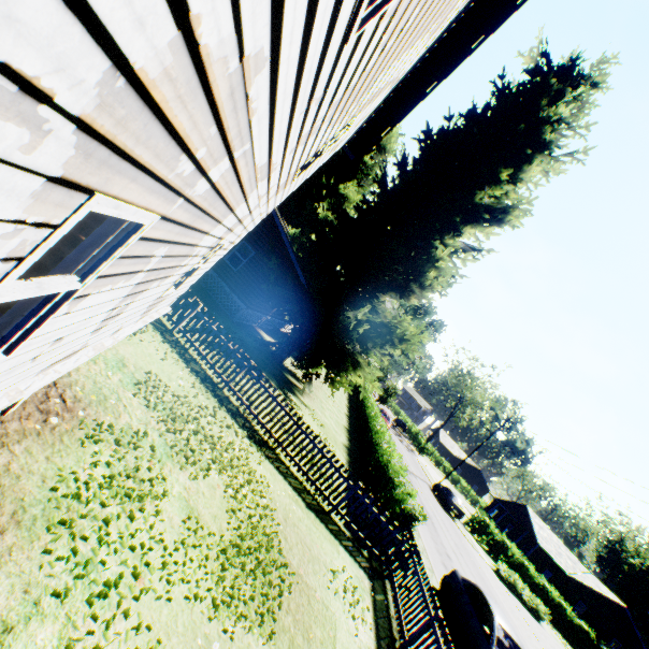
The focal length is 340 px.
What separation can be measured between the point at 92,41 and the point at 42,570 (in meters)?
4.79

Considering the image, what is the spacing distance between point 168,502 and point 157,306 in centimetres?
389

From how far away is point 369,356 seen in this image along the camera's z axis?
17590 mm

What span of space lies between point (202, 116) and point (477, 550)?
36.5 meters

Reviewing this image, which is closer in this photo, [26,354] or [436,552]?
[26,354]

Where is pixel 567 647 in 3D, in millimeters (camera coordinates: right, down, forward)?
(21029, 27890, 29747)

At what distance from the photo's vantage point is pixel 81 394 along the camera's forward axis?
584cm

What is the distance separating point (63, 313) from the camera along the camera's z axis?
2783mm

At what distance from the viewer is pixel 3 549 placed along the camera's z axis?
3.44 meters

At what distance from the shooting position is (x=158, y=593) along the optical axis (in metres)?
4.37

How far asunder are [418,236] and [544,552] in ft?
155

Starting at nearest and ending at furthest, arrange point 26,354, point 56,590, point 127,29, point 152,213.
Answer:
point 127,29 < point 152,213 < point 26,354 < point 56,590

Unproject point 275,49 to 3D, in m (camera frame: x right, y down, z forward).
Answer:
(-0.26, -1.45, 1.80)

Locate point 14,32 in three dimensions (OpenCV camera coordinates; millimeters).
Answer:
(-702, -661, 779)

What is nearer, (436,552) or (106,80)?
(106,80)

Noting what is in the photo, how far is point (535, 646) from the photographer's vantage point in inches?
775

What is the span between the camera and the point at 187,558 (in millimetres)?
5117

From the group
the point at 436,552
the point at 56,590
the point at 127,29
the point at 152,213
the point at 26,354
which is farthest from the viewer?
the point at 436,552

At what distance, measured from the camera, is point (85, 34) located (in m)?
0.91

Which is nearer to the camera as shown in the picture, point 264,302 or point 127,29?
point 127,29

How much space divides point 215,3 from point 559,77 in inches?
973

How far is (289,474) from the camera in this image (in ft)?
33.5

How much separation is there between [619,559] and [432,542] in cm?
6931
